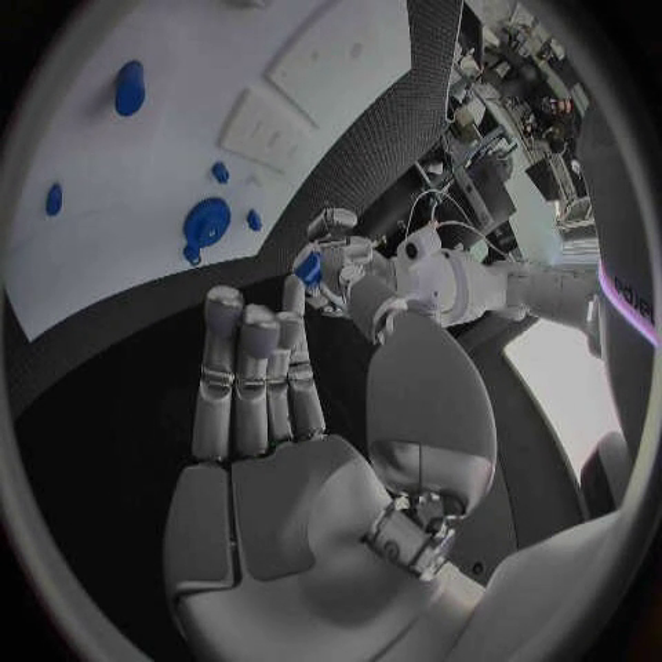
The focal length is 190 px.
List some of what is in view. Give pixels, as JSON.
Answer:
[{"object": "board", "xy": [164, 126]}]

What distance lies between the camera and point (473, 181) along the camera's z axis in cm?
72.4
